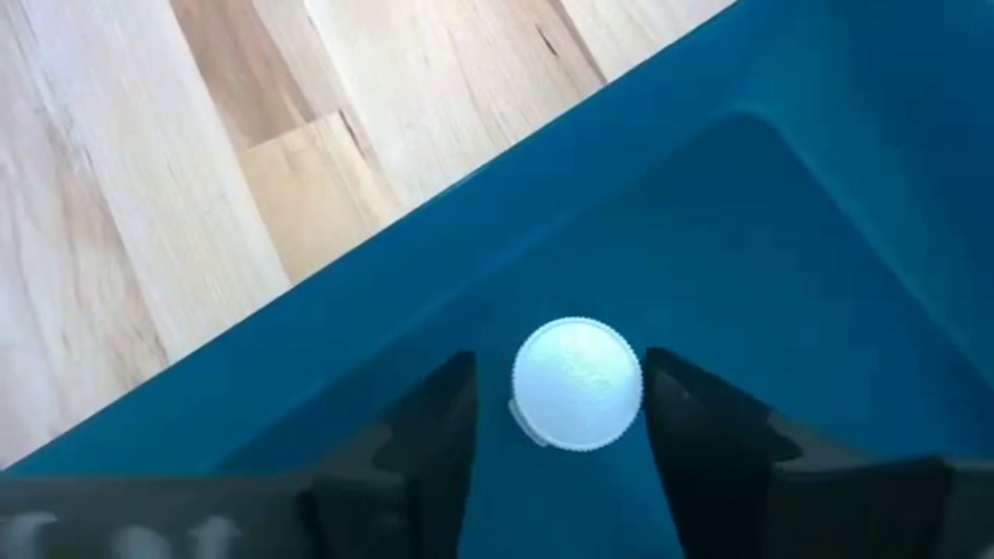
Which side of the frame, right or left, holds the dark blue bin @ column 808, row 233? right
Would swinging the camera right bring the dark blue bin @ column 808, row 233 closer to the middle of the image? yes
